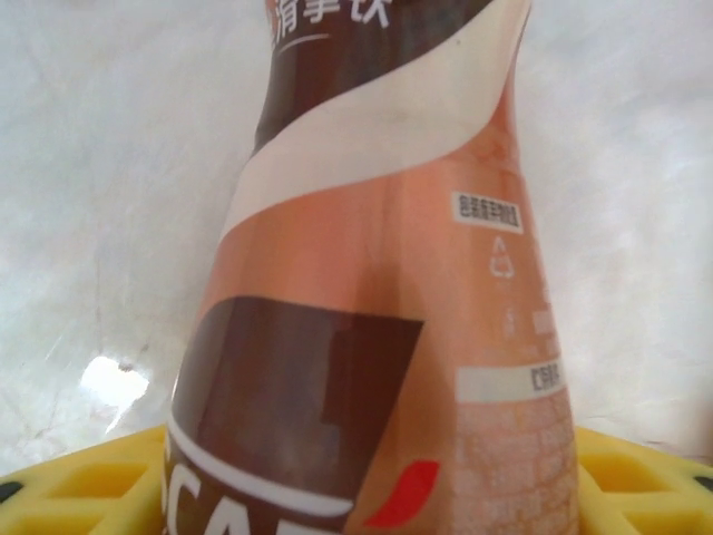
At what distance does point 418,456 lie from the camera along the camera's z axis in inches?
1.92

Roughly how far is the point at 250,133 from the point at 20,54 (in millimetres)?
52

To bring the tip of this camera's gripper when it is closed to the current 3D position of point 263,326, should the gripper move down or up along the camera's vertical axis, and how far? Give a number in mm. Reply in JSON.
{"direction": "up", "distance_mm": 28}

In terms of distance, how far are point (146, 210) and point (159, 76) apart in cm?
3.1

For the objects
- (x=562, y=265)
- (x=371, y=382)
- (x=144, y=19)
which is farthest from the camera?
(x=562, y=265)

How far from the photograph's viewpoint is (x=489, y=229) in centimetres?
5.8

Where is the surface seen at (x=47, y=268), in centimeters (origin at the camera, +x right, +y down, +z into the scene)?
(-7.3, 0.0, 10.4)

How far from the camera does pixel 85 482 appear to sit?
0.067 m

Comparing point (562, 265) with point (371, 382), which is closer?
point (371, 382)

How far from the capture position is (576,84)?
0.115 m

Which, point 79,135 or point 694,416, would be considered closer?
point 79,135

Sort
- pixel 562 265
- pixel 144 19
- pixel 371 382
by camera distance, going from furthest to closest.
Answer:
pixel 562 265 > pixel 144 19 > pixel 371 382

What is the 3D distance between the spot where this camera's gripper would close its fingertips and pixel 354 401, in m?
0.047

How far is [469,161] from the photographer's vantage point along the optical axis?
60mm

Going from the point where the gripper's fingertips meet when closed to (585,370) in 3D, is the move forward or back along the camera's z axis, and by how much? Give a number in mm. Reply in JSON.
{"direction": "forward", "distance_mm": 35}

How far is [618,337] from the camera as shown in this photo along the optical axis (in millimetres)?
128

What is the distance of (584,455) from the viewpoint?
0.229 ft

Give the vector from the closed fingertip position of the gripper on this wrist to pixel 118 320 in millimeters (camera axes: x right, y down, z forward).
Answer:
(-58, -22, 15)

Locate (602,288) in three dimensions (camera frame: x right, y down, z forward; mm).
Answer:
(72, 5, 125)

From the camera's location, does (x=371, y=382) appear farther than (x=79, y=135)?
No

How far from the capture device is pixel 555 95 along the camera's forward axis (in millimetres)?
115

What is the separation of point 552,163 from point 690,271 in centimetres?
5.5

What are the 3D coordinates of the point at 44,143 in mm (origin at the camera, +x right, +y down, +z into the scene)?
(-71, -29, 100)

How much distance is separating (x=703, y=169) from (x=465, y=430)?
124 mm

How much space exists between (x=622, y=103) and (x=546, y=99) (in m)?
0.022

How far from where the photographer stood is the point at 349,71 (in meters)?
0.063

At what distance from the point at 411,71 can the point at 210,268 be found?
0.070 metres
